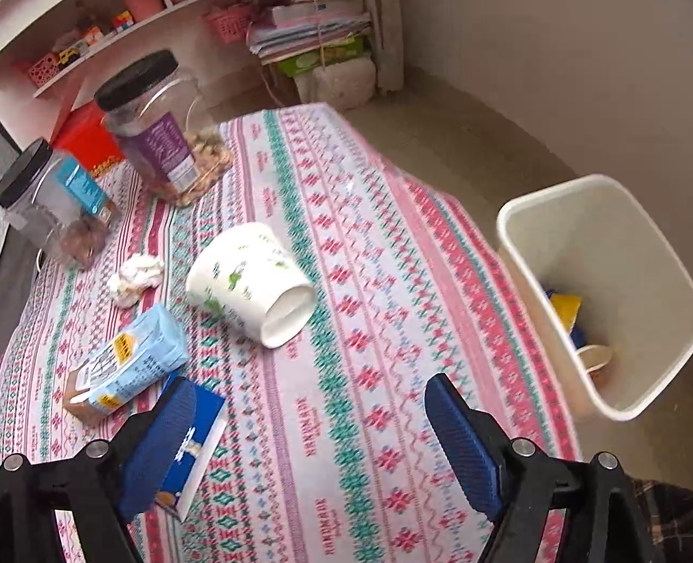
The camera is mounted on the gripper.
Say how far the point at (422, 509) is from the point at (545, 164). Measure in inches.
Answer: 28.3 in
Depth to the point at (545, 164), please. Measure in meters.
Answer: 0.612 m
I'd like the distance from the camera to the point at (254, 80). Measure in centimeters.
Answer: 102.3 cm
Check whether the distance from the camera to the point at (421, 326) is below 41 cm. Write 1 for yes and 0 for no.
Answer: 1
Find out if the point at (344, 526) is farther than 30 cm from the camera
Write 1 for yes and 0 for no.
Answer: 0
